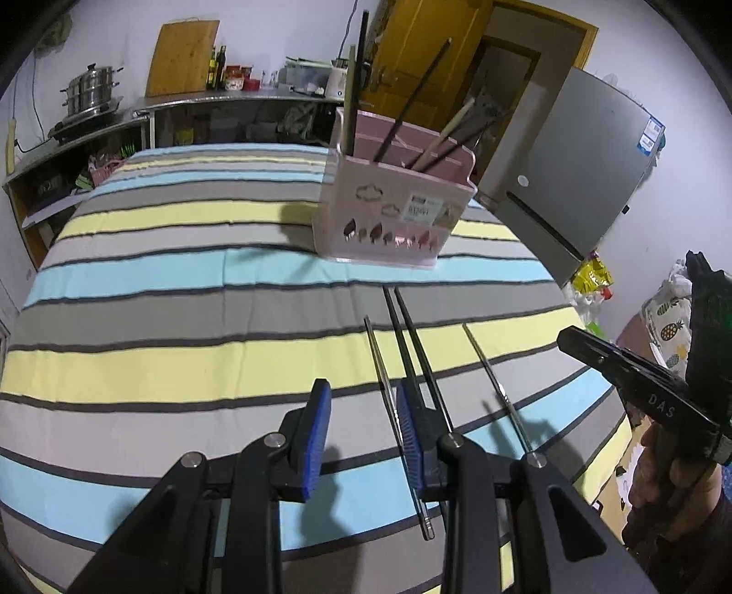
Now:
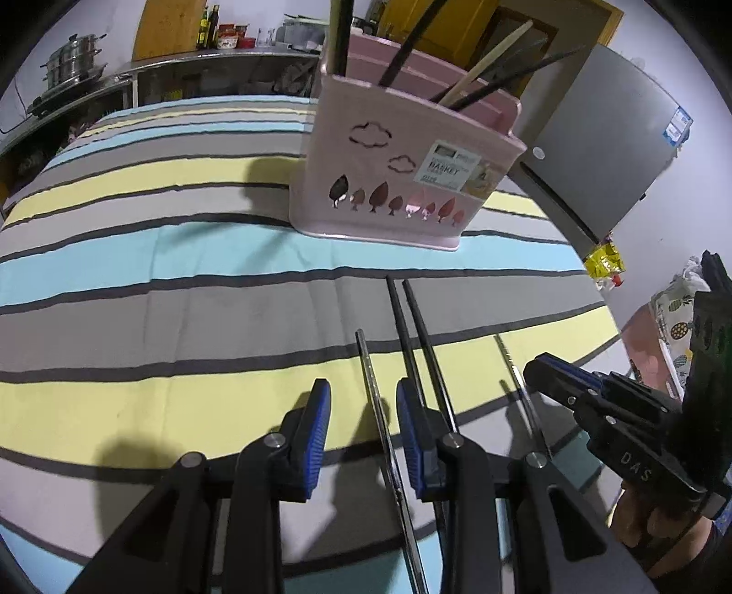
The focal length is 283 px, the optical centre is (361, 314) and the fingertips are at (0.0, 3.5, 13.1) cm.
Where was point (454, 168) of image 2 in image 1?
[426, 210]
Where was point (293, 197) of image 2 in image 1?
[316, 234]
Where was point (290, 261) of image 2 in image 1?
[319, 276]
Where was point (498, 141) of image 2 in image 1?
[455, 189]
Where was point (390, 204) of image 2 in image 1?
[384, 237]
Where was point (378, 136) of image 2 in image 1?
[374, 193]
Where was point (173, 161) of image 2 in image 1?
[221, 202]
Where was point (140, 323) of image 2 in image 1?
[219, 311]
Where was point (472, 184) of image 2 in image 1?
[440, 220]
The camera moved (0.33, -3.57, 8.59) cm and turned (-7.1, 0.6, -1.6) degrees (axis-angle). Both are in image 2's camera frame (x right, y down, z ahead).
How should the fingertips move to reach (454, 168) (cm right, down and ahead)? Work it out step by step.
Same point in image 1: (426, 210)
Lens distortion: too large to triangulate
Depth ≈ 16.1 cm
Right of the camera ≈ 6.1 cm
Down from the camera ≈ -9.6 cm
From the fingertips = (right, down, depth) − fingertips = (6.1, -9.6, 16.1) − (0.0, 3.5, 13.1) = (6.1, -13.1, 3.0) cm
If I closed now, would that point be between the fingertips? no
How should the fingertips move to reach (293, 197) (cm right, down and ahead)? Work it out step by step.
Same point in image 1: (316, 234)
Lens distortion: too large to triangulate
Depth ≈ 19.5 cm
Right of the camera ≈ -5.2 cm
Down from the camera ≈ -8.8 cm
From the fingertips = (right, down, depth) − fingertips = (-5.2, -8.8, 19.5) − (0.0, 3.5, 13.1) = (-5.2, -12.3, 6.4) cm
If I closed now, would that point be between the fingertips? no
